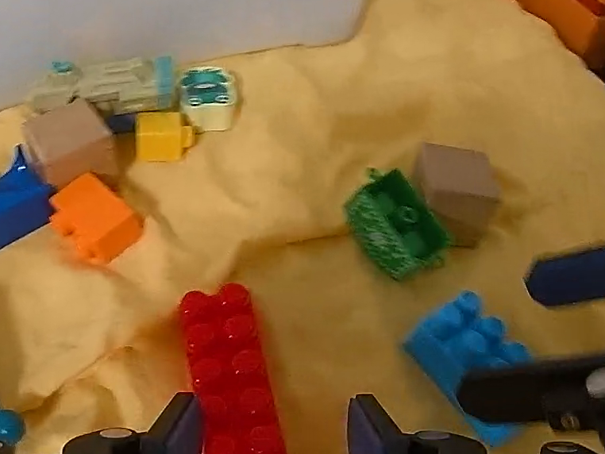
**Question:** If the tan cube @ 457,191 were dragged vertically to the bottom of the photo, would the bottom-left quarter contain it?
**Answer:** no

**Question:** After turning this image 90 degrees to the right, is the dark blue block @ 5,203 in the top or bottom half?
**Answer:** top

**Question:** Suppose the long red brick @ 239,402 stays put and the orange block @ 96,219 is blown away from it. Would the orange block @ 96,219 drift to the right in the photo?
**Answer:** no

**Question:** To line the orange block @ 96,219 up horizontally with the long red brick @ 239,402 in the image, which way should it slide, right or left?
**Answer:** right

